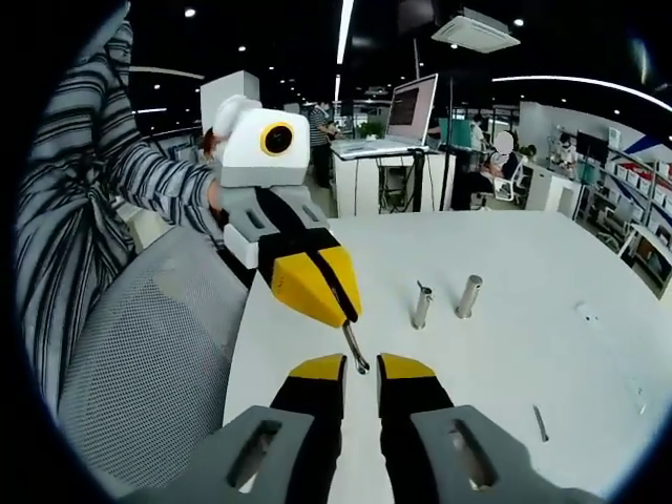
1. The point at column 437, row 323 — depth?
0.277 m
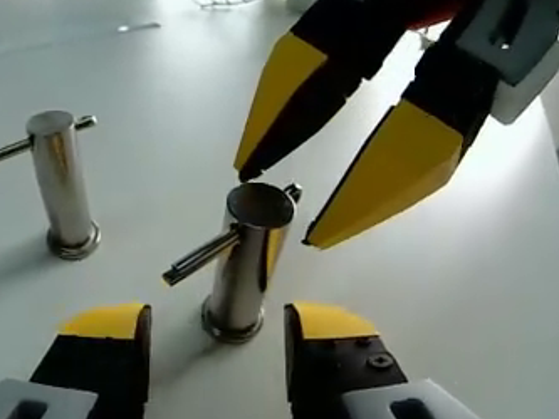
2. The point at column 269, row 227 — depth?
0.095 m
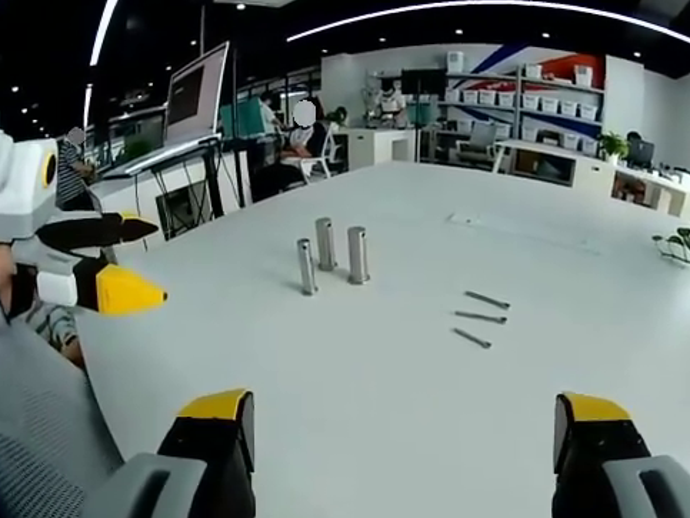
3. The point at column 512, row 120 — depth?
4.012 m
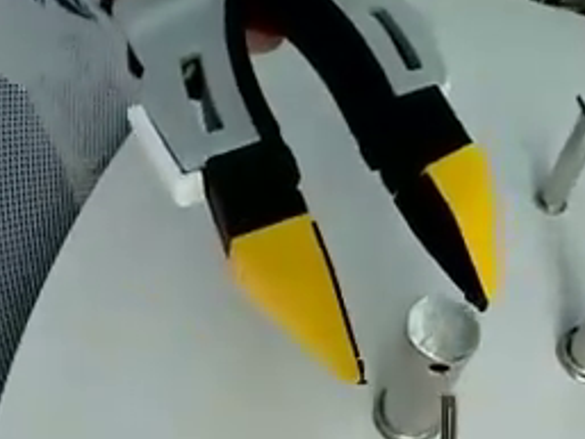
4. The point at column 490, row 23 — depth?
0.406 m
